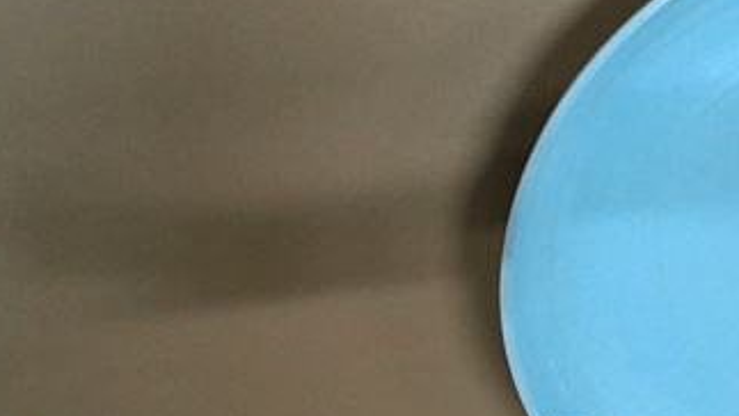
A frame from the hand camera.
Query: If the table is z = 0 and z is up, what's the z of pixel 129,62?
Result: about 0.0 cm
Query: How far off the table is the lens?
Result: about 23.2 cm
